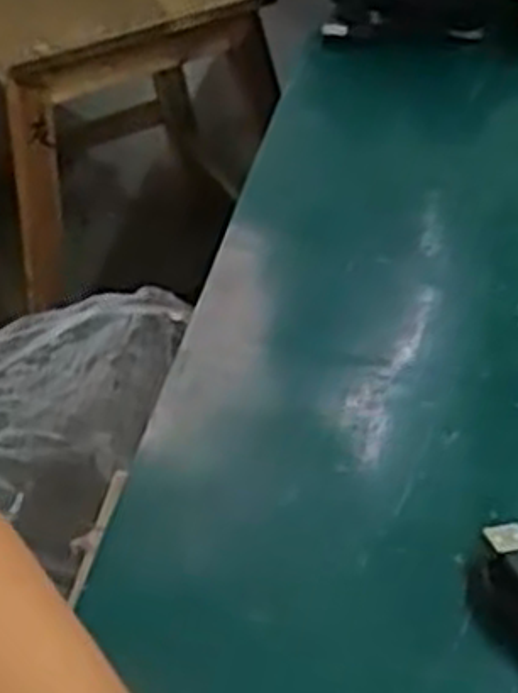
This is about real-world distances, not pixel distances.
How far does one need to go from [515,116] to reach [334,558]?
0.938 ft

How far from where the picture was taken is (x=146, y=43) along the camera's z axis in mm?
1098

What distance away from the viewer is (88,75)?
110.6 cm

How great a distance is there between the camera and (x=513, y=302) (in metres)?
0.46

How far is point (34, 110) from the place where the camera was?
111.7 cm

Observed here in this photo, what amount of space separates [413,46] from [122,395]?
9.61 inches

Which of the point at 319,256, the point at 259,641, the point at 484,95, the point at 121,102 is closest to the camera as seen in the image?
the point at 259,641

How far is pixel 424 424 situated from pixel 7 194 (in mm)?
1090

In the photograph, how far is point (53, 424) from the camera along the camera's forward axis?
72.3 cm

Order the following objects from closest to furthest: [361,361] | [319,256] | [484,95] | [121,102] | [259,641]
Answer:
[259,641], [361,361], [319,256], [484,95], [121,102]

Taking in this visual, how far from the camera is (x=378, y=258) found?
49.4 cm

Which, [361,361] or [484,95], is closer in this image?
[361,361]

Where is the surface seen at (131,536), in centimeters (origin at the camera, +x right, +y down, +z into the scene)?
(-4.1, 6.1, 37.6)

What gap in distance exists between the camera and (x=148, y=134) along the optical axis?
1.57 meters

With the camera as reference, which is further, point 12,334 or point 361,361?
point 12,334

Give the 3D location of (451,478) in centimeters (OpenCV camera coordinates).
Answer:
(6.3, 4.4, 39.6)

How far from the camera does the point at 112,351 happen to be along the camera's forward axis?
2.222 ft

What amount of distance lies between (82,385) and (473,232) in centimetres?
27.7

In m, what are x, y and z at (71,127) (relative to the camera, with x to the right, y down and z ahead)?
(-0.251, -0.287, 1.622)

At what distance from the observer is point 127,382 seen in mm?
688

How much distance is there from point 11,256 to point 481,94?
950 millimetres

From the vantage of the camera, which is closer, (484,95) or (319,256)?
(319,256)

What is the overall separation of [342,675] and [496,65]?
35.1 centimetres
